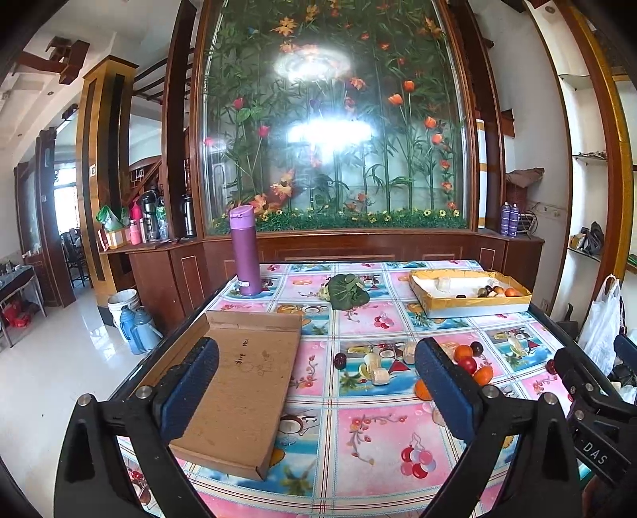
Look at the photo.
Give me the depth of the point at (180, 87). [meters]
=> 1.24
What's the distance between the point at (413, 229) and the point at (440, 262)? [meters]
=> 0.76
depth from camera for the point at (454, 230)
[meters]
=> 1.39
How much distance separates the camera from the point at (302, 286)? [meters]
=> 0.66
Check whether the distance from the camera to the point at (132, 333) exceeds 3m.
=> No
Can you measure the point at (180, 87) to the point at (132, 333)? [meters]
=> 1.82
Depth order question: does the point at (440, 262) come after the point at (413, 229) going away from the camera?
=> No
